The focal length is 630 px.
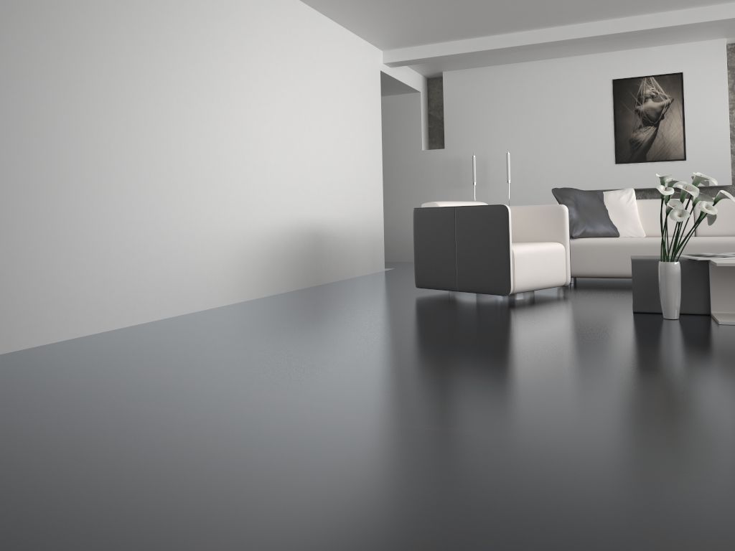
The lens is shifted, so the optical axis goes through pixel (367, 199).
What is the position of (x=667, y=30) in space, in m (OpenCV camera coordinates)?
(2.93, -1.65, 6.16)

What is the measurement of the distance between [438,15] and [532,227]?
7.68 ft

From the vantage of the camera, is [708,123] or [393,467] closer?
[393,467]

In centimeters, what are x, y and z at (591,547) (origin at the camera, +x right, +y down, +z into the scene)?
(39, 60, 110)

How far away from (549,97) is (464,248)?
398 centimetres

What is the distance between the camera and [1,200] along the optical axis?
290 cm

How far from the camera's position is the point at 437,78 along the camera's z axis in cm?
863

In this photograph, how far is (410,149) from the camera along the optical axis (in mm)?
8477

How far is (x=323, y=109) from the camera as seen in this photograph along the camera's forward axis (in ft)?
19.2

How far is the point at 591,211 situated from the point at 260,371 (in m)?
3.88

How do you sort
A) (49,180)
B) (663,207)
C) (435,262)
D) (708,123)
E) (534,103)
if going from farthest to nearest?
(534,103) → (708,123) → (663,207) → (435,262) → (49,180)

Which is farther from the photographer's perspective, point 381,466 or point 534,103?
point 534,103

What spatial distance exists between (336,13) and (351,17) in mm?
172

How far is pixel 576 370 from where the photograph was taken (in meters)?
2.35

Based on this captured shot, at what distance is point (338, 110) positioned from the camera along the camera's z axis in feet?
20.1

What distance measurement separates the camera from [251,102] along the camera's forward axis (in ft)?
15.7

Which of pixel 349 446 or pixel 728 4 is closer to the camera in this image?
pixel 349 446

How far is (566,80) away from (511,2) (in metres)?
2.32

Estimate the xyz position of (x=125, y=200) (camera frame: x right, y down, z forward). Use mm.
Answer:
(-1374, 5, 3594)

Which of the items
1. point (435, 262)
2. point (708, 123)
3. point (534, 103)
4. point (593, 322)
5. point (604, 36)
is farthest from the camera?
point (534, 103)

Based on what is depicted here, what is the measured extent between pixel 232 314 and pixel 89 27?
6.09 ft

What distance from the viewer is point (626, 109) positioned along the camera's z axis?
7390mm

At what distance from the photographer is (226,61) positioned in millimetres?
4504
